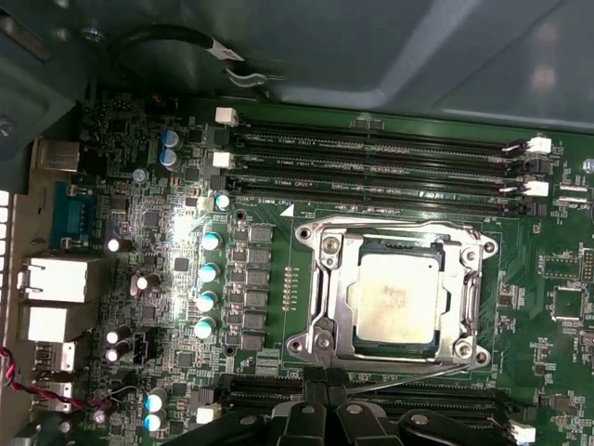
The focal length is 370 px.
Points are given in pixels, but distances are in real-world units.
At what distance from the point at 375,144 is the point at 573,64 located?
0.082 metres

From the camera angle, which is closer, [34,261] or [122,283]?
[34,261]

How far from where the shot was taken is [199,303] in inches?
6.74

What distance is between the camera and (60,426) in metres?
0.163

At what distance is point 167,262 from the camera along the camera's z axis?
0.178 meters

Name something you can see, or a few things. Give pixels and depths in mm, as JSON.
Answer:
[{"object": "seated cpu", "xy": [396, 299], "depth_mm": 176}]

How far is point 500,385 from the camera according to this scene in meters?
0.186

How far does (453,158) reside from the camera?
18.4 cm

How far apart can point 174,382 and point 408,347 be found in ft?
0.381

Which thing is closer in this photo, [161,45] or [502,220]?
[161,45]

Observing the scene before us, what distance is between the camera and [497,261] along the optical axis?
18.7cm

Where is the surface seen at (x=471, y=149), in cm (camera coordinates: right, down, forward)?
(8.8, -4.0, 18.4)

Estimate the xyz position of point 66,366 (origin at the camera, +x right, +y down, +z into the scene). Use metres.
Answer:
(-0.102, 0.061, 0.160)

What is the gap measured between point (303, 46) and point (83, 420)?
196 millimetres

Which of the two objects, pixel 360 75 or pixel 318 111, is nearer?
pixel 360 75

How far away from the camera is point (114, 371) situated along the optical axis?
6.94 inches

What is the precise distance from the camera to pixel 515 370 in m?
0.186

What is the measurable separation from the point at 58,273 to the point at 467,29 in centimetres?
17.2
